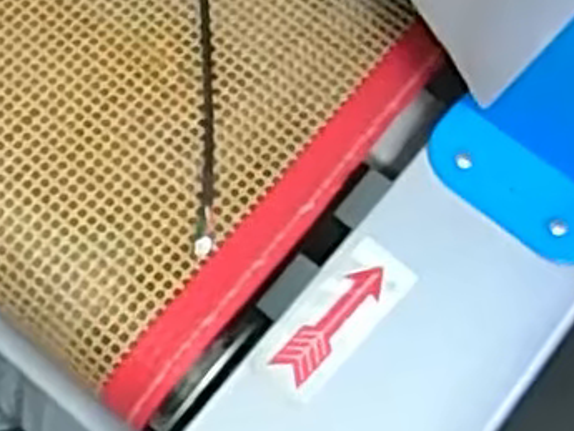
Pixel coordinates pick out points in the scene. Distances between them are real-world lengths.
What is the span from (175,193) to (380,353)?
101 millimetres

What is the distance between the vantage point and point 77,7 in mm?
480

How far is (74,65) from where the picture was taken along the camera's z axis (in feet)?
1.54

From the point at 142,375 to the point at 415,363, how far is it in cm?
10.1

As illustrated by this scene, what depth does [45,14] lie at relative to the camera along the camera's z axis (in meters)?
0.47

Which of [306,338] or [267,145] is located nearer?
[306,338]

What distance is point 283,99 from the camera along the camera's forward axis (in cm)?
47.8

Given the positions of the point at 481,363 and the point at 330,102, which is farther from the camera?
the point at 330,102

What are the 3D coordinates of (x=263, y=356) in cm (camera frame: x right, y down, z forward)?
(-0.9, 5.2, 41.6)

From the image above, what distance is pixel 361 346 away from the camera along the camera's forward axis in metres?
0.42

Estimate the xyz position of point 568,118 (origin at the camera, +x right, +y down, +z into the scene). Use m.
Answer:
(0.106, -0.038, 0.449)

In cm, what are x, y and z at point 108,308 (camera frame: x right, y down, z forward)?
(-6.9, 3.6, 42.6)

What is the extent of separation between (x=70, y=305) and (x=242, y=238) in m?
0.07

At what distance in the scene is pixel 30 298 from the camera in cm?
42.9

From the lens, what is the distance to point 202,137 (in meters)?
0.46

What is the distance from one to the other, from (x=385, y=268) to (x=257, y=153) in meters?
0.07

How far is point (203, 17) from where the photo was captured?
0.49 m

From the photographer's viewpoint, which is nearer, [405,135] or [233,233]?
[233,233]

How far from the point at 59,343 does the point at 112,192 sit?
6.5cm

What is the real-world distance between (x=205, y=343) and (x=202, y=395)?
0.069 feet

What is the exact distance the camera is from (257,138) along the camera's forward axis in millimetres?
467
